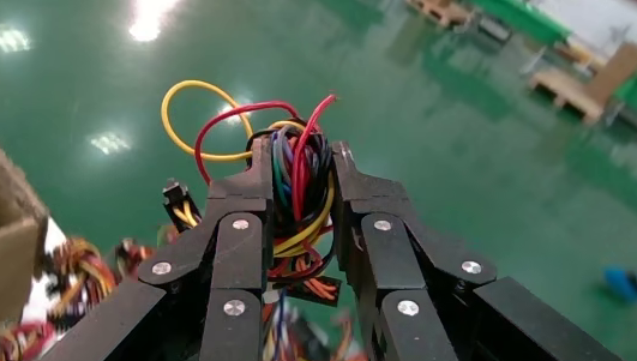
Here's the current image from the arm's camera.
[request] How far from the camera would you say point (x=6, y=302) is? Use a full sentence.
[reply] The camera's distance to point (x=6, y=302) comes out to 55 cm.
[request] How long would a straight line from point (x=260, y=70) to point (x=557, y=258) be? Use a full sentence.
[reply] The segment joining point (x=260, y=70) and point (x=557, y=258) has a length of 213 cm.
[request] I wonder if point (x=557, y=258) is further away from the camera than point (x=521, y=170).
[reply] Nope.
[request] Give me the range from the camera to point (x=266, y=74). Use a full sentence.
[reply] The image puts point (x=266, y=74) at a depth of 345 cm.
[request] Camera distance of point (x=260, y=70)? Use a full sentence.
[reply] The depth of point (x=260, y=70) is 347 cm.
